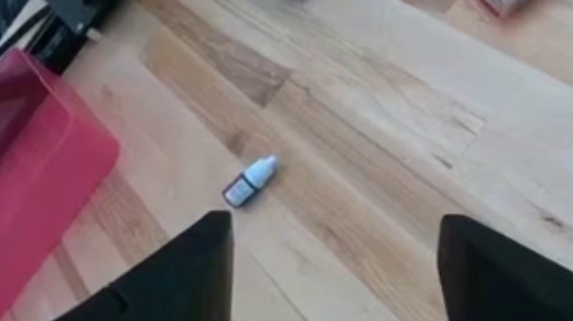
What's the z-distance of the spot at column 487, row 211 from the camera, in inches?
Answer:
about 15 inches
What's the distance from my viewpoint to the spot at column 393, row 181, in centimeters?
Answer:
about 41 centimeters
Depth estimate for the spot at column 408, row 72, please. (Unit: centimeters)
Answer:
about 44 centimeters
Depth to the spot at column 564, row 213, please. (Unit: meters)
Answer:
about 0.35 meters
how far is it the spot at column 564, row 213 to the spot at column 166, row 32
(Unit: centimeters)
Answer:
about 42 centimeters
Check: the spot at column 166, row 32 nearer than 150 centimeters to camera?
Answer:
yes
